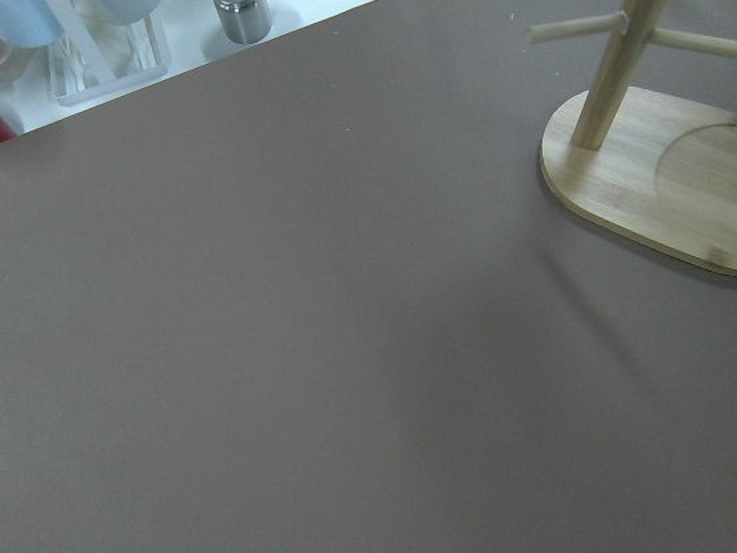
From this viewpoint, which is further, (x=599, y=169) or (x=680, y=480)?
(x=599, y=169)

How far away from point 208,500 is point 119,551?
2.64 inches

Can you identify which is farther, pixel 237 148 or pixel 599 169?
pixel 237 148

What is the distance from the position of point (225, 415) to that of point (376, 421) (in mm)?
109

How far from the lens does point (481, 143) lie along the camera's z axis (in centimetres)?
52.1

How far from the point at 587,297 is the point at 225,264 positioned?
0.910ft

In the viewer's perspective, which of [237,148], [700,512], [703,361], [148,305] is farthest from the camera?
[237,148]

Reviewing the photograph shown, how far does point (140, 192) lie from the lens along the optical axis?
1.729 ft

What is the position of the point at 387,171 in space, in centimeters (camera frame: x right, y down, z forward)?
(1.5, -8.7, 51.7)

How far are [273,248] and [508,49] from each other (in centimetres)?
27.5

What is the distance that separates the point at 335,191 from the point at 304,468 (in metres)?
0.223

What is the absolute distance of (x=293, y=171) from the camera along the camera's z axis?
524 mm

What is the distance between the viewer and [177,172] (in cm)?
53.2

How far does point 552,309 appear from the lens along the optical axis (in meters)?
0.458

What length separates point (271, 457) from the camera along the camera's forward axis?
42.7 centimetres

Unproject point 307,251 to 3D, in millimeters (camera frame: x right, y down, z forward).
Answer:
(-49, -20, 492)

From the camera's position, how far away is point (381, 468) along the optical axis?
418mm

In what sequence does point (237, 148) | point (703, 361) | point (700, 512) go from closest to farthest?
point (700, 512) → point (703, 361) → point (237, 148)

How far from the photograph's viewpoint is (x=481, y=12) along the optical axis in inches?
22.80

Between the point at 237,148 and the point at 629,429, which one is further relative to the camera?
the point at 237,148

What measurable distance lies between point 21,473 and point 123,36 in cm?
50.5

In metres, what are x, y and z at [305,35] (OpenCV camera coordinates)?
(-0.059, -0.225, 0.585)

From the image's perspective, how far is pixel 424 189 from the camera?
1.664 feet
